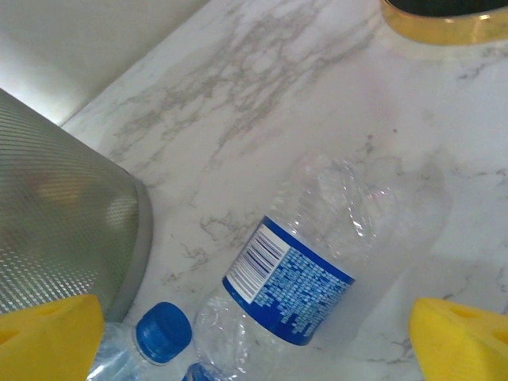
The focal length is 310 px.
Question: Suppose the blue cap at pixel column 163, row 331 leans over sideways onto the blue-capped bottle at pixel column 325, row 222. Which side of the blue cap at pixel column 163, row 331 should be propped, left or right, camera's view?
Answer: right

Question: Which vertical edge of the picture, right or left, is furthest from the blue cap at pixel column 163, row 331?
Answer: right

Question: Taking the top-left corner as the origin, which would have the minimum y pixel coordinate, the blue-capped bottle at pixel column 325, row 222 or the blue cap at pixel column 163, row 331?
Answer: the blue-capped bottle

